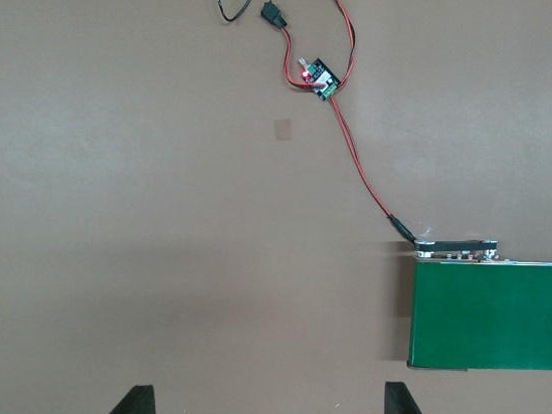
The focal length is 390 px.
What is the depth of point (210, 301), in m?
0.605
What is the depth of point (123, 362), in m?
0.624
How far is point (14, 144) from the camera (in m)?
0.579
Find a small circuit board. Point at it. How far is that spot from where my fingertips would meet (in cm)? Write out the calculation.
Where the fingertips would meet: at (272, 392), depth ≈ 16.4 cm
Small circuit board: at (317, 72), depth ≈ 54.5 cm
Forward = object depth - fingertip depth = 54.5 - 16.4 = 38.1 cm
Right of the fingertips ≈ 3.9 cm
Down from the fingertips ≈ -30.5 cm
Total distance = √(forward² + right² + down²) = √(38.1² + 3.9² + (-30.5)²) = 49.0 cm
